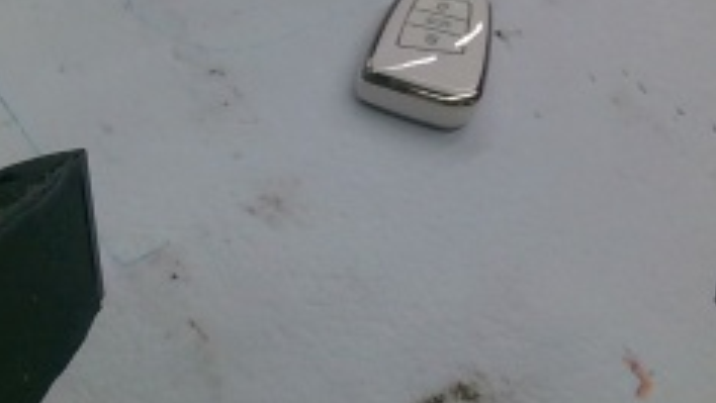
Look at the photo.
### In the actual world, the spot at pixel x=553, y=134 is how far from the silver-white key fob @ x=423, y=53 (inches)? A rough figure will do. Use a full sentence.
The distance separating the spot at pixel x=553, y=134 and the silver-white key fob @ x=423, y=53 is roughly 2 inches.

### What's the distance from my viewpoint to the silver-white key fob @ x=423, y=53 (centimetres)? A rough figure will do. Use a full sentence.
The range from the camera to the silver-white key fob @ x=423, y=53 is 21 centimetres.

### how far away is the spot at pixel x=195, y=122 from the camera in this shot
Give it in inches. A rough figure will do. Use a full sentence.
The estimated depth of the spot at pixel x=195, y=122 from the camera is 8 inches.

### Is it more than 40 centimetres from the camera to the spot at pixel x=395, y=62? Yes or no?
No.

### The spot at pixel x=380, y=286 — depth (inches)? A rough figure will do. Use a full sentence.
In this image, the depth of the spot at pixel x=380, y=286 is roughly 7 inches.

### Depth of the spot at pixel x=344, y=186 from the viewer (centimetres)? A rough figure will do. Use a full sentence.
In this image, the depth of the spot at pixel x=344, y=186 is roughly 19 centimetres.

